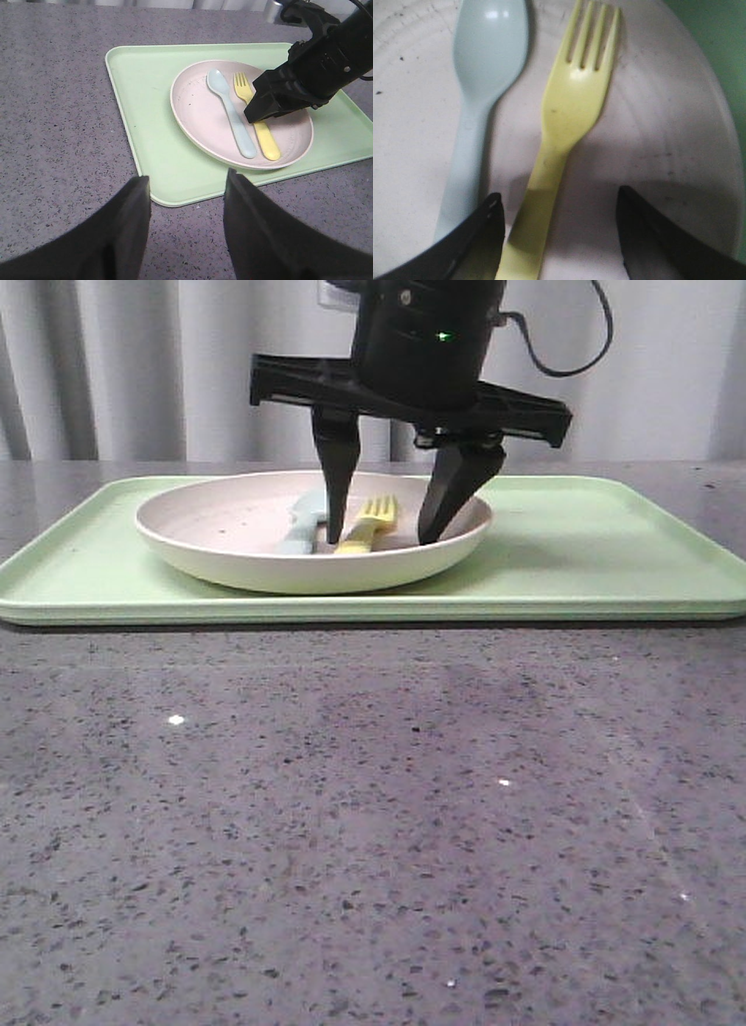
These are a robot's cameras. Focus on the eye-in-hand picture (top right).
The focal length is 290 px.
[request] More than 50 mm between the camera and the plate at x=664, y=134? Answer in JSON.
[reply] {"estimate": true}
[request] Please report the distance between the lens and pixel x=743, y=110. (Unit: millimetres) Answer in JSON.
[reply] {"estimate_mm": 114}
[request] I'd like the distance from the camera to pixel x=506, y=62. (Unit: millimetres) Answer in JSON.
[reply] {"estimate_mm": 115}
